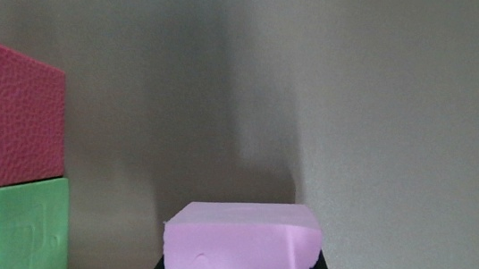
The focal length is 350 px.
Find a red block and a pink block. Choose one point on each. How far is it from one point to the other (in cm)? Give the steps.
Red block: at (19, 127), depth ≈ 15.6 cm
Pink block: at (242, 264), depth ≈ 12.9 cm
Offset in the image plane ≈ 11.6 cm
Depth offset = 15.6 − 12.9 = 2.7 cm
Straight-line distance = √(offset in the image plane² + depth offset²) = √(11.6² + 2.7²) = 11.9 cm
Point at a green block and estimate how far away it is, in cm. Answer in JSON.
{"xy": [19, 253], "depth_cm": 15.2}
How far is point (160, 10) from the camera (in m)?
0.203
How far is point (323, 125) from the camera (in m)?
0.209
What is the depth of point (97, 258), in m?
0.197
